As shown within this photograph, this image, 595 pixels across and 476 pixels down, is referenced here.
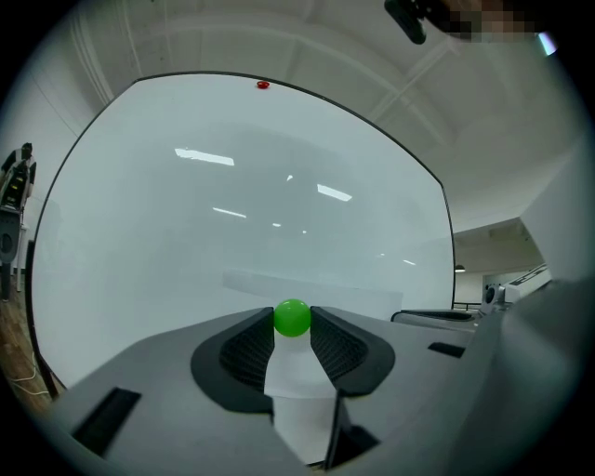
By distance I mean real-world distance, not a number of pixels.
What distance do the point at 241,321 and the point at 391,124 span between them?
9.782ft

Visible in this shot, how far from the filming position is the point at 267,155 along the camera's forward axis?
0.187 m

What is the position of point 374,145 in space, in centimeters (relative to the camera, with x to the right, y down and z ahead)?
(18.6, -22.4, 27.9)

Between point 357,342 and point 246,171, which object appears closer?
point 357,342

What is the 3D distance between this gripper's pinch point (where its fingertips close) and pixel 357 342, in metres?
0.057

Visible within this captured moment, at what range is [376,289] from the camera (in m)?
0.198

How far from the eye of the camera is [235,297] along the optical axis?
142 millimetres

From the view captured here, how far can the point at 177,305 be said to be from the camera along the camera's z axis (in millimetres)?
119

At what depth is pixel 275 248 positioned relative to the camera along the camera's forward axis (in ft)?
0.544

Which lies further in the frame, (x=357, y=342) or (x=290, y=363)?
(x=290, y=363)

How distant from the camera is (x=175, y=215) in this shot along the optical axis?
0.137 metres

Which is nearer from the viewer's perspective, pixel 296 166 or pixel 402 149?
pixel 296 166

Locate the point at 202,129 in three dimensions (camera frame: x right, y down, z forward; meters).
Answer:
(-0.152, -0.173, 0.165)

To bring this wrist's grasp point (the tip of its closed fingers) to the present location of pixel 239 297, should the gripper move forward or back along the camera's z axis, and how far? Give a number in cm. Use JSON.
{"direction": "forward", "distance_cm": 3.3}

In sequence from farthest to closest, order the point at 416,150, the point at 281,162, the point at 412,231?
the point at 416,150, the point at 412,231, the point at 281,162

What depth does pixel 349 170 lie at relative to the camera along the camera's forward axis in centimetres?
22.9

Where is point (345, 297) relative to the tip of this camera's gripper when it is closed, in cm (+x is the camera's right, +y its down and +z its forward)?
(5.8, 2.9, 6.8)

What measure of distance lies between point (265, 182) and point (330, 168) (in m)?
0.113

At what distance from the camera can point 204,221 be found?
147mm

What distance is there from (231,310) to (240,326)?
82mm

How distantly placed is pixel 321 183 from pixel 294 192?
4.9 centimetres

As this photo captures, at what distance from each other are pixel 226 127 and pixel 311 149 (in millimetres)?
146

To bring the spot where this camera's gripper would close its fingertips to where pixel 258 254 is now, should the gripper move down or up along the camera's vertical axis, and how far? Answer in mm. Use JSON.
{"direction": "up", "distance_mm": 34}

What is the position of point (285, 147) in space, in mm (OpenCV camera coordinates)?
(-18, -144, 200)

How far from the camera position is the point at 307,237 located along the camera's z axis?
0.592ft

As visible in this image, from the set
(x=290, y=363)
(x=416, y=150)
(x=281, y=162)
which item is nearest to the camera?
(x=290, y=363)

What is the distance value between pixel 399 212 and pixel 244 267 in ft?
0.991
